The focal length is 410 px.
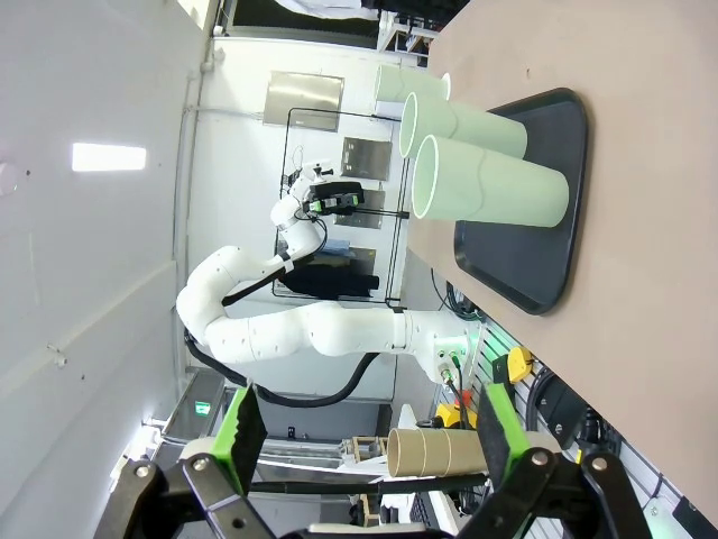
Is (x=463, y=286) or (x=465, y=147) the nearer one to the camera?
(x=465, y=147)

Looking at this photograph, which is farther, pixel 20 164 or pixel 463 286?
pixel 20 164

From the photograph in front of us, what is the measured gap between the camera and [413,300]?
404.8cm

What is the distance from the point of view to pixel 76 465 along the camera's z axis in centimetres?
207.1

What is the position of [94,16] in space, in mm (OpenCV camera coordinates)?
(-1735, -1693, 1798)

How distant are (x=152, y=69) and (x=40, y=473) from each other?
10.312ft

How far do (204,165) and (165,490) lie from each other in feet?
14.703

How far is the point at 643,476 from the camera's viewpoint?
1.226ft

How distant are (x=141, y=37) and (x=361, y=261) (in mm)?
3056

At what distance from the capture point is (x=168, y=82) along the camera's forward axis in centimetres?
319.1

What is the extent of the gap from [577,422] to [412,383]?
3.563 metres

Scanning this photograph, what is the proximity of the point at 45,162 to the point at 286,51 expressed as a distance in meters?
3.023

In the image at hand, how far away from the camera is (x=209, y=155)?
403.7 centimetres

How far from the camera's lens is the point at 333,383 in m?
4.506

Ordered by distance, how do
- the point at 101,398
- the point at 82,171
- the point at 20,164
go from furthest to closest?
the point at 101,398
the point at 82,171
the point at 20,164

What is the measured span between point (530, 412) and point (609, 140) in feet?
1.601

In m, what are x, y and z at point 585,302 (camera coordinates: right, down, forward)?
(0.219, 0.023, 0.364)

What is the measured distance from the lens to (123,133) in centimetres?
258.8

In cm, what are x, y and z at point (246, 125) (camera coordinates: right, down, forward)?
(-126.2, -164.8, 401.1)

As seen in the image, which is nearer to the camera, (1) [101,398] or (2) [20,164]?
(2) [20,164]

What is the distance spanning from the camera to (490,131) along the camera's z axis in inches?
18.75

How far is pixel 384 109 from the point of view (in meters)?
3.960

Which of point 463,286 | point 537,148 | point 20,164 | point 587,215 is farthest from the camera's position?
point 20,164
